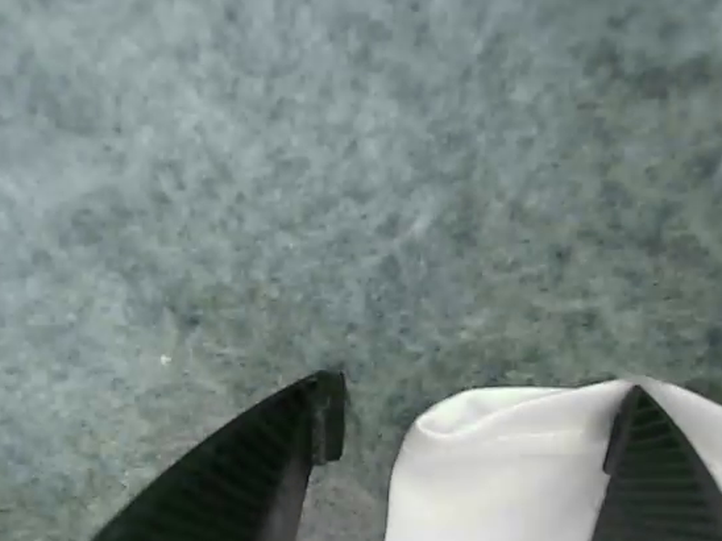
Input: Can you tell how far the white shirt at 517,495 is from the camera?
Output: 12.1 centimetres
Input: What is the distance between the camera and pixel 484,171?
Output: 9.3 centimetres
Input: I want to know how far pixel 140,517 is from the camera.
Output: 8.3 centimetres
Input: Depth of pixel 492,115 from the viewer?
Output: 8.9 centimetres
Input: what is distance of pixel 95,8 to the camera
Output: 8.5 centimetres
